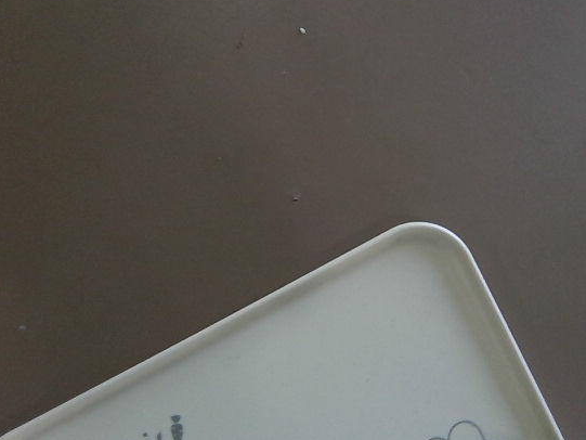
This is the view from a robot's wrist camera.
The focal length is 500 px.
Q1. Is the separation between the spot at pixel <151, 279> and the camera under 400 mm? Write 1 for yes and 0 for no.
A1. 1

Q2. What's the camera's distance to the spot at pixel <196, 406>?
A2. About 289 mm from the camera.

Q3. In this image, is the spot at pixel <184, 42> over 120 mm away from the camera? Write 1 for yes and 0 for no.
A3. 1

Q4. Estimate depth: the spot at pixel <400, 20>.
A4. Maybe 298 mm.

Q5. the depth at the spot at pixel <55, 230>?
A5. Estimated at 292 mm.

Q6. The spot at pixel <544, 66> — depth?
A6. The spot at pixel <544, 66> sits about 298 mm away.

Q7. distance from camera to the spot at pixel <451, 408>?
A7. Looks like 291 mm.

